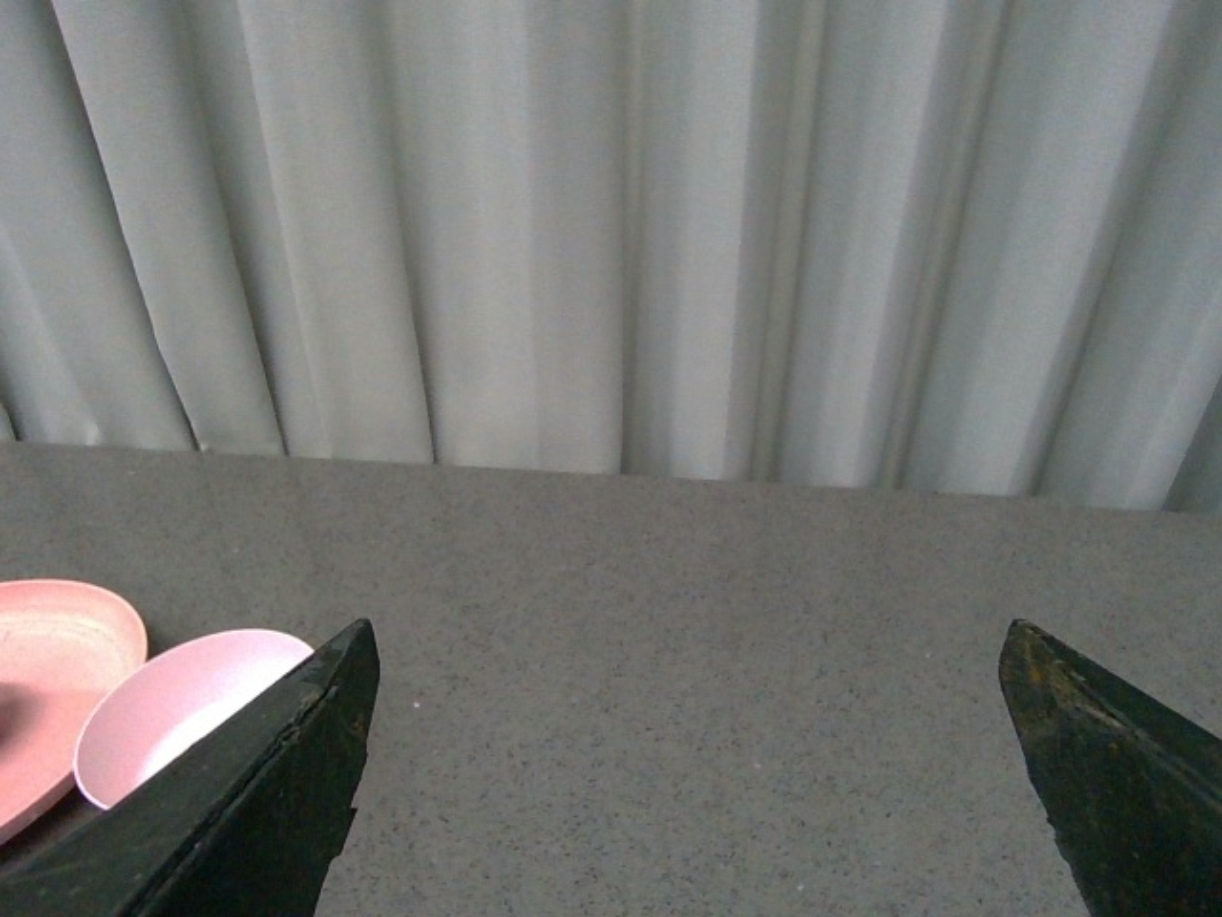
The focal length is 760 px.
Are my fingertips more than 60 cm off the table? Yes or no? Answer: no
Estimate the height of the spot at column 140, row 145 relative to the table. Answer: 27.8 cm
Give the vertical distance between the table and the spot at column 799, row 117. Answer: 29.5 cm
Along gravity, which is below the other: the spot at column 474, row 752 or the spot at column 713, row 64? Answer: the spot at column 474, row 752
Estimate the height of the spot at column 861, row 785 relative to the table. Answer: 0.0 cm
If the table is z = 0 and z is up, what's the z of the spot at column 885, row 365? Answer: 10.7 cm
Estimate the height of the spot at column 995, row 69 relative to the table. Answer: 33.0 cm
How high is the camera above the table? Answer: 36.4 cm
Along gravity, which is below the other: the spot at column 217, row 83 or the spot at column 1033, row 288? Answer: the spot at column 1033, row 288
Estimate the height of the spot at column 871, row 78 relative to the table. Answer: 32.3 cm
